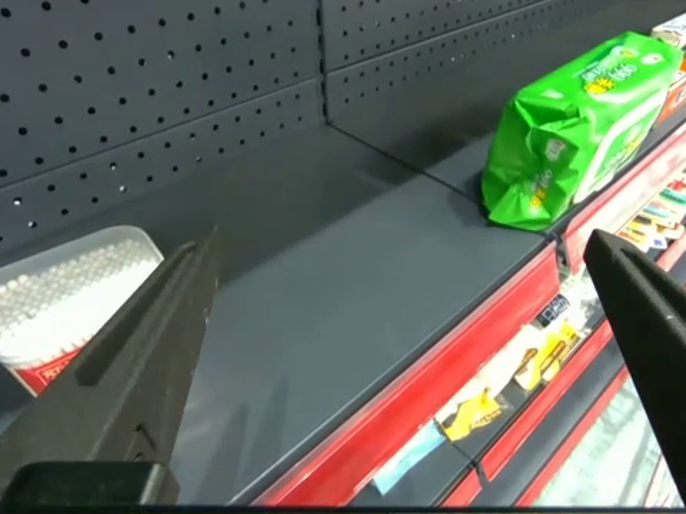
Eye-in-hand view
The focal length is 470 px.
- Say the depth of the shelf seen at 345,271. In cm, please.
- 36.7 cm
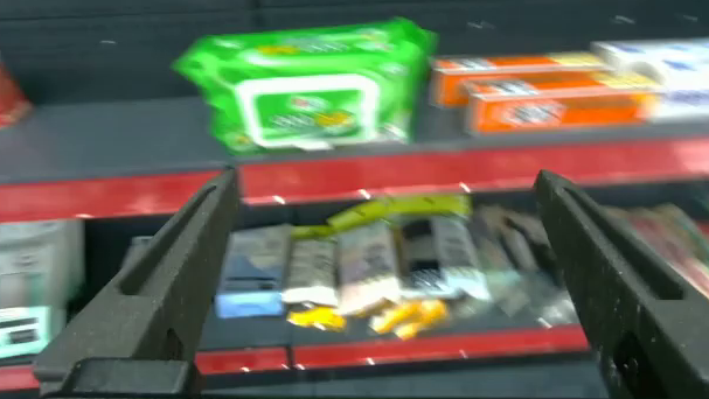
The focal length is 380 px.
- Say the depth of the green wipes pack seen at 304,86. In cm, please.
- 32.5 cm
